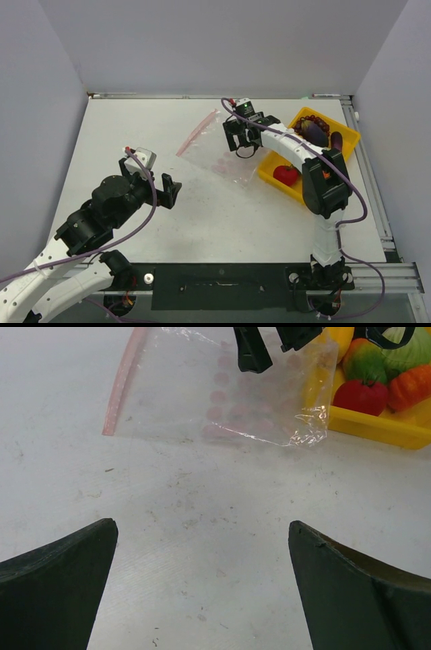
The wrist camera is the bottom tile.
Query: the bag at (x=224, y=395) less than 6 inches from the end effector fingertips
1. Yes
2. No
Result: 2
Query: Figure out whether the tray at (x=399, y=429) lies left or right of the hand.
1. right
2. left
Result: 1
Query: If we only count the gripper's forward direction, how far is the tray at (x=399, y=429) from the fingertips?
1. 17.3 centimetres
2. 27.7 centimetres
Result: 2
